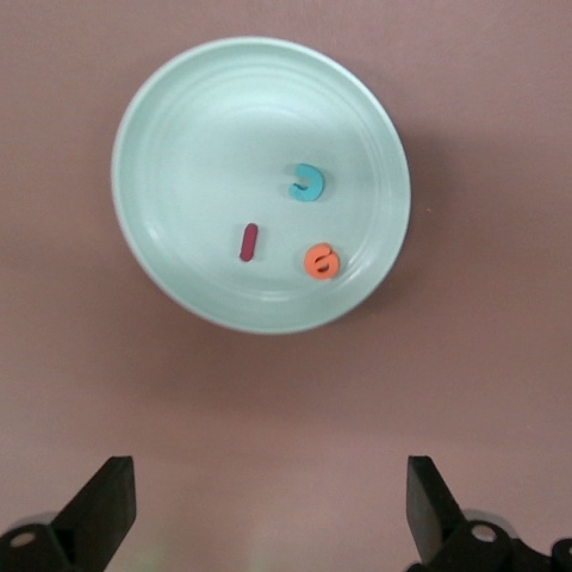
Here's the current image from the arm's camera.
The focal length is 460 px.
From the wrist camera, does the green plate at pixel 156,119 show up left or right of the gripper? left
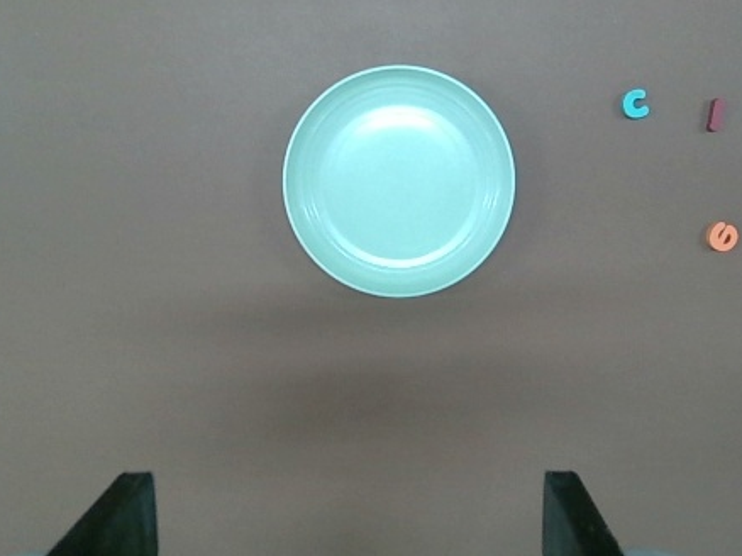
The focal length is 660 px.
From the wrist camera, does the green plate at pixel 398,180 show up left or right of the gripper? right
